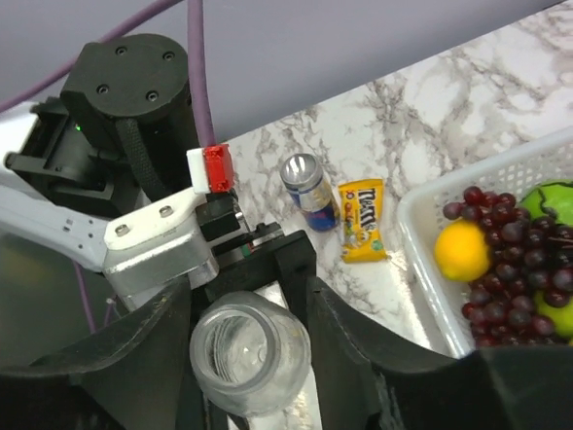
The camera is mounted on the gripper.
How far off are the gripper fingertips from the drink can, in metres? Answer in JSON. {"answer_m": 0.337}
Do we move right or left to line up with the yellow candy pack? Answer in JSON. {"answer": "right"}
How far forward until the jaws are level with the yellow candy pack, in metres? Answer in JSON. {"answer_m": 0.281}
